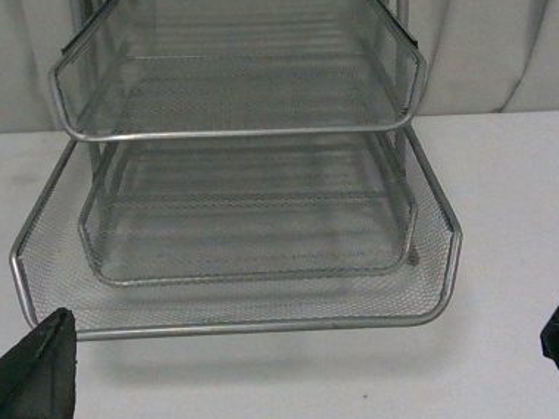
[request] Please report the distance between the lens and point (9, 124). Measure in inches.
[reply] Approximately 28.0 in
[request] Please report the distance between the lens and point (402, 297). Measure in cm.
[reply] Approximately 34.0 cm
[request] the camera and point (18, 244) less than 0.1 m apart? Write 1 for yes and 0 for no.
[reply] 0
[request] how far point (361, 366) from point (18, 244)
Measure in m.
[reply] Approximately 0.254 m
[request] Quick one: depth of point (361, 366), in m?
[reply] Approximately 0.437 m
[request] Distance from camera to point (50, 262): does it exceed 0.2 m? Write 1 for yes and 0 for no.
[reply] 1
